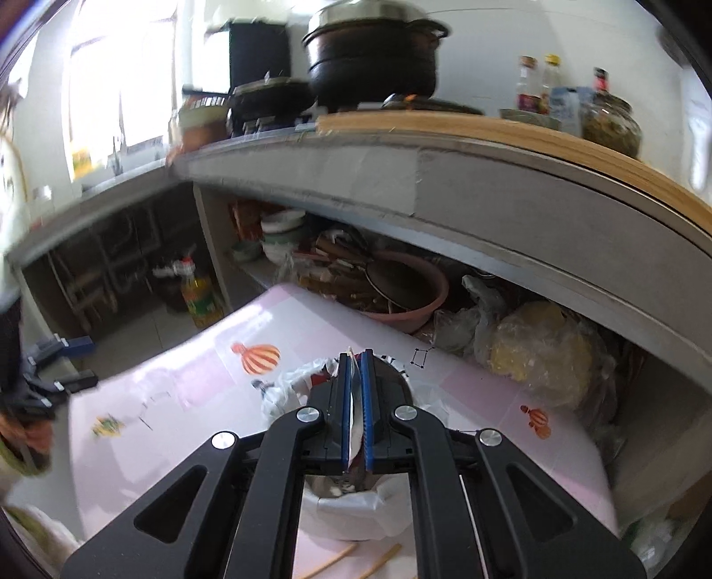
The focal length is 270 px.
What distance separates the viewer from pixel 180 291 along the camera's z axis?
3.714 ft

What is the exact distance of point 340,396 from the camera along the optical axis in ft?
0.300

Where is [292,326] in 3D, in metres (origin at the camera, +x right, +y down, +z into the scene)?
(-0.099, 0.053, 0.442)

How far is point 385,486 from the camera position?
112 mm

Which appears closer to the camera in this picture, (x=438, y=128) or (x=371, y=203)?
(x=438, y=128)

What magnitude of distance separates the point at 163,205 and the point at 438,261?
4.547 ft

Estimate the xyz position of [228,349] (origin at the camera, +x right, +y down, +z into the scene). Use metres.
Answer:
(-0.206, 0.091, 0.414)

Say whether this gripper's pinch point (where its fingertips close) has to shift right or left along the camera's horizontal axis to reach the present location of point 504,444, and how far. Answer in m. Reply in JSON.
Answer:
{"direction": "right", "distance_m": 0.042}

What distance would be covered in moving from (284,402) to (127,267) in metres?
1.533

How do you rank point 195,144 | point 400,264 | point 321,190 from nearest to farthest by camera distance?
1. point 321,190
2. point 400,264
3. point 195,144

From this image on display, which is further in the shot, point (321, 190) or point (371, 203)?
point (321, 190)

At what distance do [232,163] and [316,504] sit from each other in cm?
50.2

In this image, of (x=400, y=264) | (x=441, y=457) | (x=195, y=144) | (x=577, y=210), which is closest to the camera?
(x=441, y=457)

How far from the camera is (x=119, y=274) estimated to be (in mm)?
1086

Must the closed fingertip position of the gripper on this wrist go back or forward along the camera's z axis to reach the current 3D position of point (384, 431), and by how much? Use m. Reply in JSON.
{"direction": "back", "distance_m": 0.053}

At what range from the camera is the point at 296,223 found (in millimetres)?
792

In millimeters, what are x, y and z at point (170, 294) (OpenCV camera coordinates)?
(-919, 2, 1157)

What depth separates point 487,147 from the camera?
139mm

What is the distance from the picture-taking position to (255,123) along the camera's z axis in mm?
559

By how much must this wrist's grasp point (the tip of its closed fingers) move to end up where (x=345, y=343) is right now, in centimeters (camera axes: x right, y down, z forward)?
(-1.1, 3.7, 27.7)

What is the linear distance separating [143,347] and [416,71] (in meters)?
1.532

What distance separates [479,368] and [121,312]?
72.88 inches

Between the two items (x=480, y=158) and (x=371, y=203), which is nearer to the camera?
(x=480, y=158)

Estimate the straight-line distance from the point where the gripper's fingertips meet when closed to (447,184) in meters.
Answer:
0.139

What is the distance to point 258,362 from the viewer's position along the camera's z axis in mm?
390

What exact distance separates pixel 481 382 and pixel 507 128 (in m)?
0.312

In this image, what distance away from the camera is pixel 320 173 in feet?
0.862
